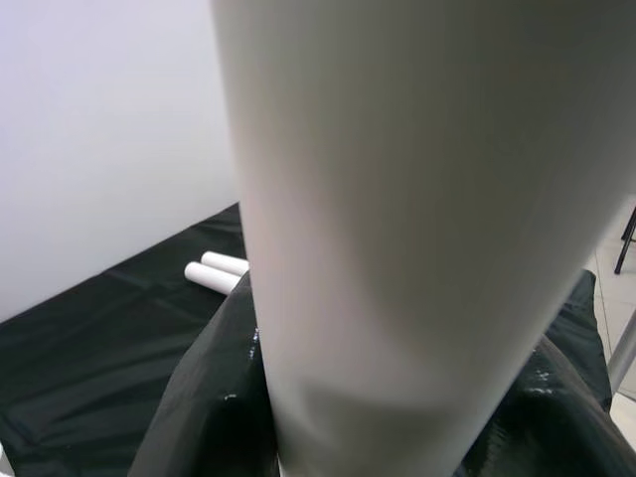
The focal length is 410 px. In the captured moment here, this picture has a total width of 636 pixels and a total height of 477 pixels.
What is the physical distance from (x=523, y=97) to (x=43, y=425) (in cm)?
43.3

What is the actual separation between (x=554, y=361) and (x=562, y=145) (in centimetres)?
4.2

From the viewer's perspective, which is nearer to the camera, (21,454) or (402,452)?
(402,452)

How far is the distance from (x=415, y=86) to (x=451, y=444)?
0.054m

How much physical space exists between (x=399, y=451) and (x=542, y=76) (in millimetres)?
54

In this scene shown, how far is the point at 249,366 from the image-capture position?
0.061 m

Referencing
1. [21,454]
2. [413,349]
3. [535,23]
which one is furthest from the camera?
[21,454]

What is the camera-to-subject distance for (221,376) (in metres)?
0.060

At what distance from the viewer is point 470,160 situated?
0.042 metres

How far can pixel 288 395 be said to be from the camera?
0.201 feet

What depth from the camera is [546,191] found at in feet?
0.146

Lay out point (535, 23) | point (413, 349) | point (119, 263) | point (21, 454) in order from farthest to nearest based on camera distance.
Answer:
point (119, 263) > point (21, 454) > point (413, 349) > point (535, 23)

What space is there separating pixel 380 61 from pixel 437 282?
0.027 metres

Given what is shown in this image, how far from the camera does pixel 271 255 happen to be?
2.27 inches

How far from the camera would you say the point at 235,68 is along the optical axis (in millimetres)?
47

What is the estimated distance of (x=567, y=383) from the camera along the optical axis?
0.064 metres

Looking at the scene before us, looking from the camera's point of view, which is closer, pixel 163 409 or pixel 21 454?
pixel 163 409

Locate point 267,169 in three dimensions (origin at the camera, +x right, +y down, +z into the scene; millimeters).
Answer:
(-7, -9, 51)

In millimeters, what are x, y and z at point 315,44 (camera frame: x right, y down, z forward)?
(-1, -20, 41)

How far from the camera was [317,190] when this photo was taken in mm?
48

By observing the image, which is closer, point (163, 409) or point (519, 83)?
point (519, 83)

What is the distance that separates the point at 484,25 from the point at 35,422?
17.35 inches

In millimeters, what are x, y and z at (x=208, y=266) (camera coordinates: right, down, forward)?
(-148, 37, 522)
